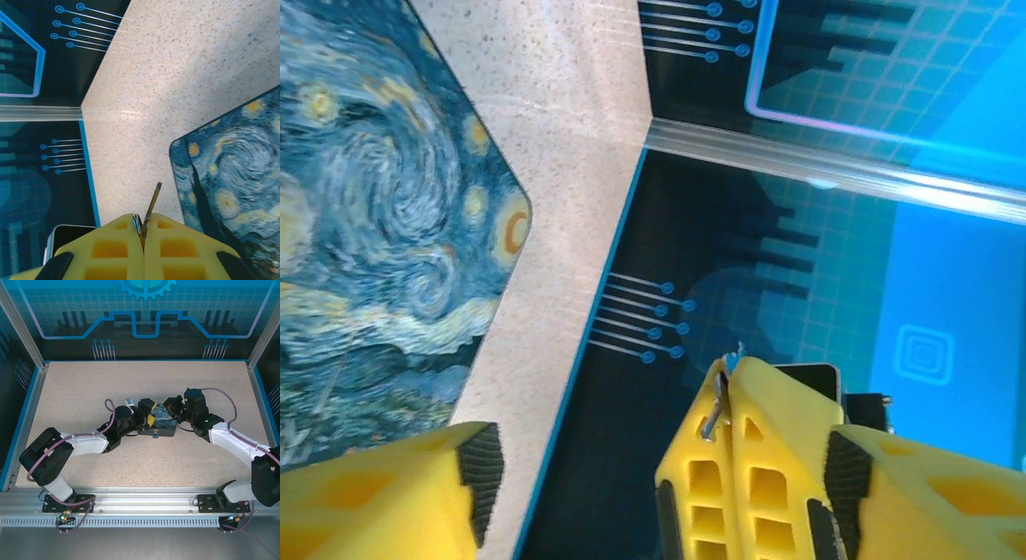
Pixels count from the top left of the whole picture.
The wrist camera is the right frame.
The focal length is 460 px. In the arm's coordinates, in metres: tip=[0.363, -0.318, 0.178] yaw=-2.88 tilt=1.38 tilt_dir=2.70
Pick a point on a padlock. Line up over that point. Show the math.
Padlock: pixel (760, 456)
Going straight down, the gripper lands at: (280, 339)
Error right in the picture ≈ 0.006 m
Error up in the picture ≈ -0.025 m
Picture right, in the arm's axes = (cos(yaw), sin(yaw)) = (cos(-2.88), sin(-2.88)) = (-0.966, -0.259)
Picture up, in the arm's axes = (-sin(yaw), cos(yaw)) = (0.259, -0.966)
Move = error right * picture right + error up * picture up = 0.006 * (-0.966, -0.259) + (-0.025) * (0.259, -0.966) = (-0.012, 0.023) m
New position = tip + move = (0.363, -0.318) + (-0.012, 0.023) = (0.351, -0.295) m
Length of the move = sqrt((-0.012)^2 + 0.023^2) = 0.026 m
Lined up before the move (within 0.02 m)? 0.026 >= 0.02, so no
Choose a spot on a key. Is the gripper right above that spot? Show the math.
Key: pixel (710, 425)
Going straight down, the gripper lands at: (280, 339)
Error right in the picture ≈ 0.010 m
Error up in the picture ≈ -0.027 m
Picture right, in the arm's axes = (cos(yaw), sin(yaw)) = (cos(-2.88), sin(-2.88)) = (-0.966, -0.259)
Picture up, in the arm's axes = (-sin(yaw), cos(yaw)) = (0.259, -0.966)
Move = error right * picture right + error up * picture up = 0.010 * (-0.966, -0.259) + (-0.027) * (0.259, -0.966) = (-0.017, 0.023) m
New position = tip + move = (0.363, -0.318) + (-0.017, 0.023) = (0.346, -0.295) m
Length of the move = sqrt((-0.017)^2 + 0.023^2) = 0.029 m
Lined up (within 0.02 m)? 0.029 >= 0.02, so no
